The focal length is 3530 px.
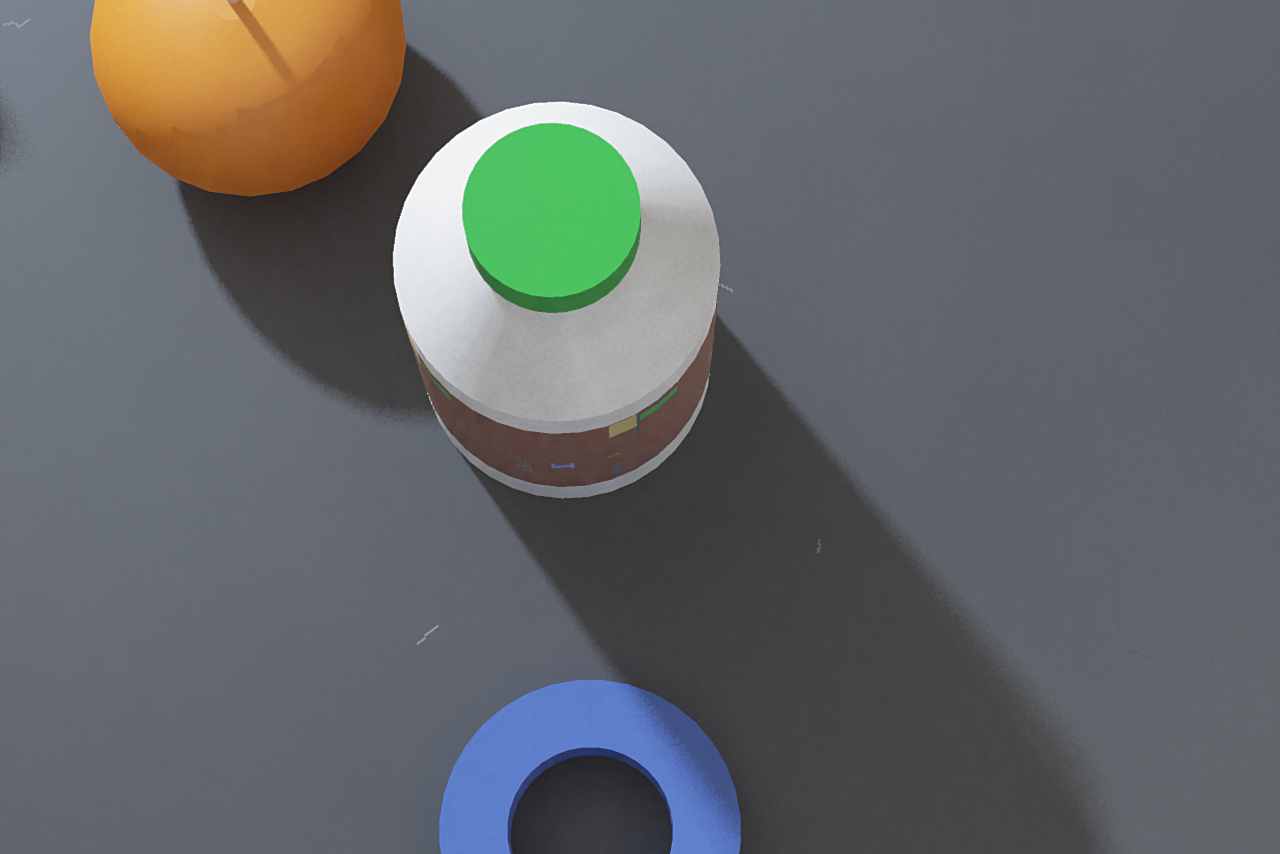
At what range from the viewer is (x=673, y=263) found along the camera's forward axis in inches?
24.23

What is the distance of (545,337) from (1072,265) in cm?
15.3

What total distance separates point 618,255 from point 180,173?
0.134 meters

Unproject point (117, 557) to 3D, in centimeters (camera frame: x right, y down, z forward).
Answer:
(-10.5, 2.6, 70.8)

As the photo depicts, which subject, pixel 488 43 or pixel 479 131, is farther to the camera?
pixel 488 43

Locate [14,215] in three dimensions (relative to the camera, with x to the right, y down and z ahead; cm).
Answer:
(-12.8, -4.3, 72.0)

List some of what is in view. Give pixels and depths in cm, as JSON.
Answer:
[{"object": "bottle", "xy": [560, 296], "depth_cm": 58.8}]

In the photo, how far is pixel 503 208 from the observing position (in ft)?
1.937

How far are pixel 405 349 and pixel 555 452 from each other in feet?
0.233

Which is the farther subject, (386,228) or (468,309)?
(386,228)

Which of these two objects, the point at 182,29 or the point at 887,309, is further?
the point at 887,309

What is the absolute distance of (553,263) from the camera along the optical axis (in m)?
0.589

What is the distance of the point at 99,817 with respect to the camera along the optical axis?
699mm

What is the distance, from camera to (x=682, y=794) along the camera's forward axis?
2.233ft

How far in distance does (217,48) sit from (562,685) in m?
0.139

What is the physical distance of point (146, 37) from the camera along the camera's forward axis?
67.2 centimetres

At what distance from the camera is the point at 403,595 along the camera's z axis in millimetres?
707

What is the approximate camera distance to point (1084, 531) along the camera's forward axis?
0.709 metres
